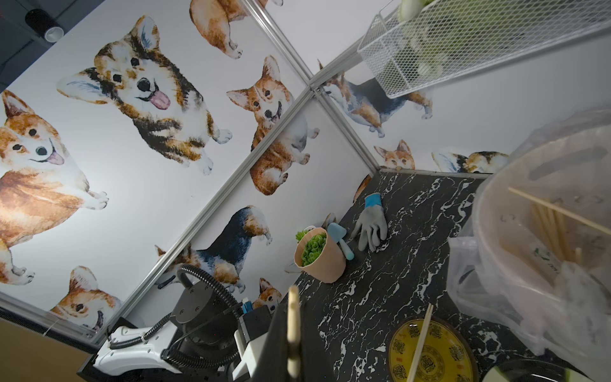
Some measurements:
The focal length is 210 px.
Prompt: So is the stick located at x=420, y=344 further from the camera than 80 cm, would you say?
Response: no

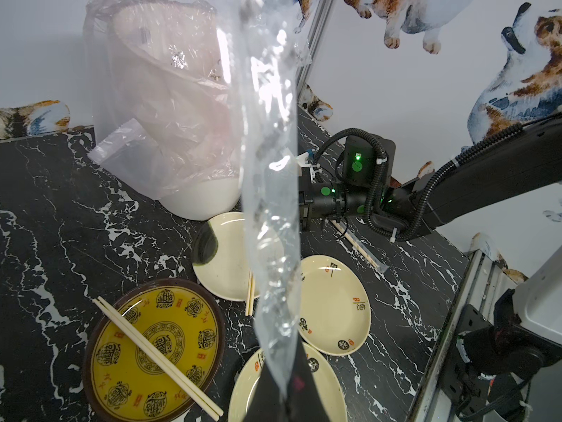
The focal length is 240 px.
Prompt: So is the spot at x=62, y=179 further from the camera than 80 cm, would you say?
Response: no

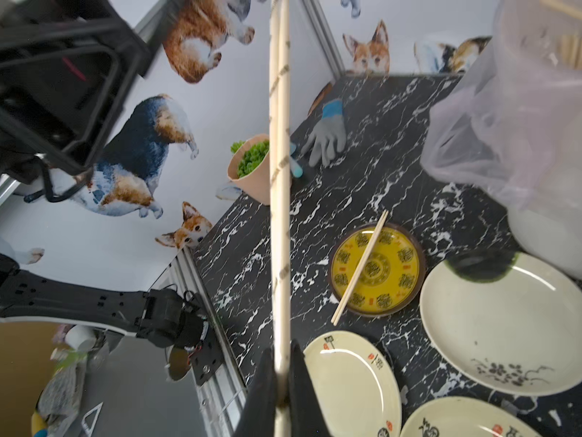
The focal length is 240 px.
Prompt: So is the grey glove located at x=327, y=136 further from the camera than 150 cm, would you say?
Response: no

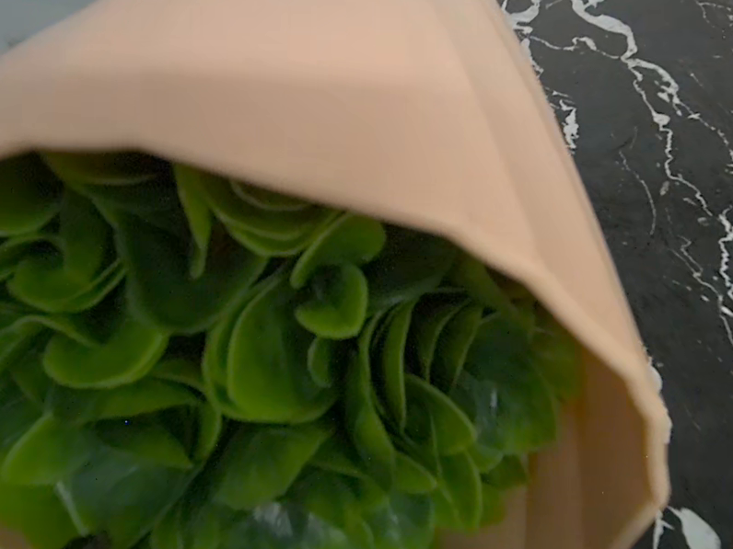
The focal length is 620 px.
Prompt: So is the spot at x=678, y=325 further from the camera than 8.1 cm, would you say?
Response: yes

